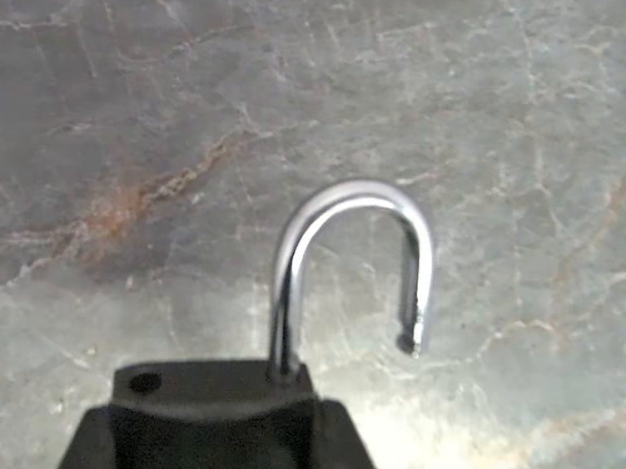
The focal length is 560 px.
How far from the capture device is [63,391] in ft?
0.455

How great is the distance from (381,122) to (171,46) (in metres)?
0.054

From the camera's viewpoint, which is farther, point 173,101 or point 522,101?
point 522,101

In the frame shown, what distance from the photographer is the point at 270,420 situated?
92 mm

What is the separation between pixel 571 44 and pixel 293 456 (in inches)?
4.49

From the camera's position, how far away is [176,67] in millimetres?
127

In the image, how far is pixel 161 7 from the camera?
123 millimetres

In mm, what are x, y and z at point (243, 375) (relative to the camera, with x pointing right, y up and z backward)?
(-12, -21, -98)

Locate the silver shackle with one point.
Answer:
(360, 193)

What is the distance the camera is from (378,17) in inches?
5.33

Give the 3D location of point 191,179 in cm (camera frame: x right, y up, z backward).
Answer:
(-3.0, 1.3, -13.4)

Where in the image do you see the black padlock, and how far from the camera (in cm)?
[211,461], 9.0 cm

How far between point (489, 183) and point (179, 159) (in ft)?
0.253

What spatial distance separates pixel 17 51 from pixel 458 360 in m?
0.131

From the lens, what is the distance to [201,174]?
13.4cm

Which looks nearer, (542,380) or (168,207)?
(168,207)

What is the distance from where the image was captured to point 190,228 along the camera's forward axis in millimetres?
136

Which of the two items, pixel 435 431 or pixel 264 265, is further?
pixel 435 431

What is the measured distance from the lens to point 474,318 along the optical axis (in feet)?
0.521
